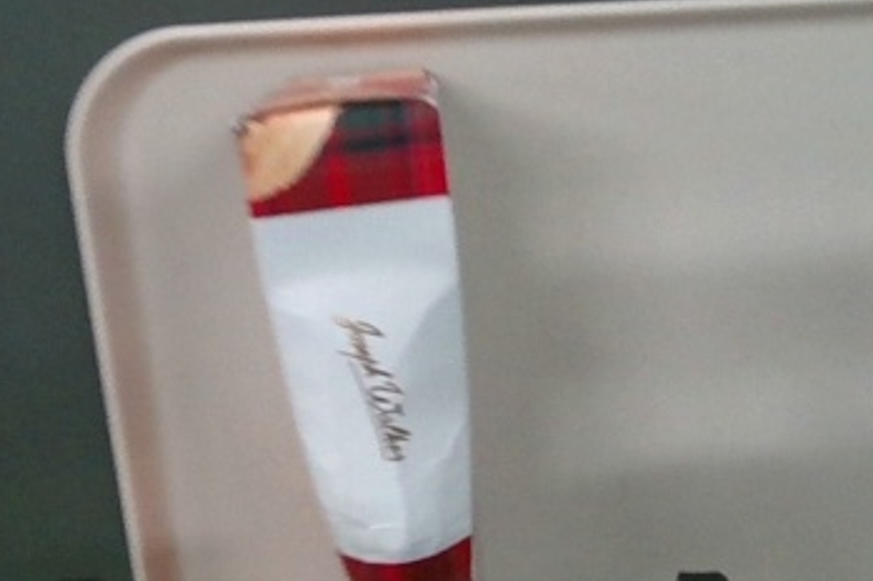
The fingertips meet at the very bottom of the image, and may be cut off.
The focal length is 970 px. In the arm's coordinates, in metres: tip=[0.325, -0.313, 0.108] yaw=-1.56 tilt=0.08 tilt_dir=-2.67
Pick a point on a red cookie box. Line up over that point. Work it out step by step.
Red cookie box: pixel (391, 484)
Where the gripper would land: (391, 478)
Gap right in the picture ≈ -0.001 m
Gap up in the picture ≈ -0.001 m
Picture right, in the arm's axes = (cos(yaw), sin(yaw)) = (cos(-1.56), sin(-1.56)) = (0.011, -1.000)
Picture up, in the arm's axes = (-sin(yaw), cos(yaw)) = (1.000, 0.011)
Move = gap right × picture right + gap up × picture up = -0.001 × (0.011, -1.000) + (-0.001) × (1.000, 0.011) = (-0.001, 0.001) m
Goal = tip + move = (0.325, -0.313) + (-0.001, 0.001) = (0.324, -0.312) m
Distance to move = √((-0.001)² + 0.001²) = 0.001 m
Already lined up (within 0.02 m)? 0.001 < 0.02, so yes
